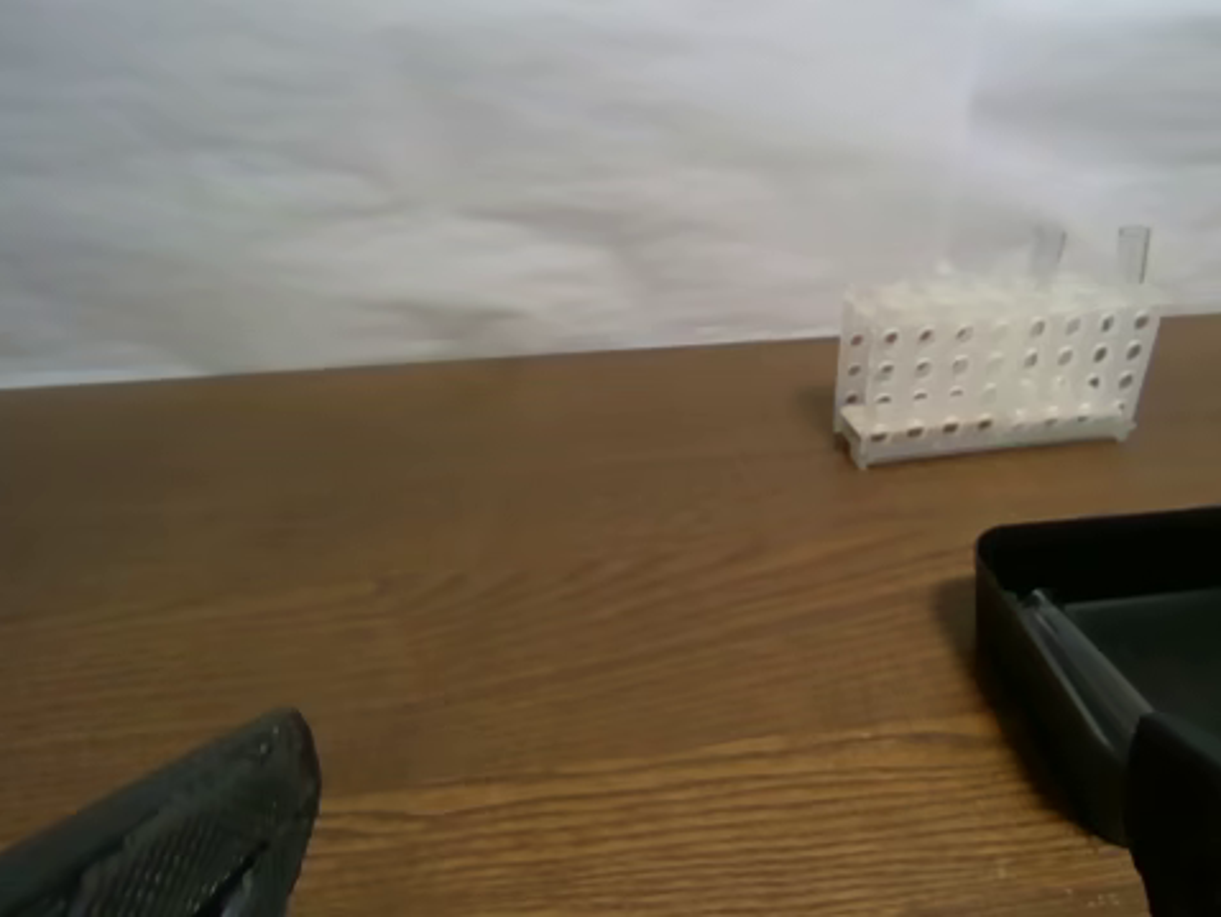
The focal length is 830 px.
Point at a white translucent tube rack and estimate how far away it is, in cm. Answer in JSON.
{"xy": [989, 363], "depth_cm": 46.4}
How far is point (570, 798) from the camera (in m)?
0.291
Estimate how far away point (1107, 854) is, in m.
0.271
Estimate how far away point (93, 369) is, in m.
0.584
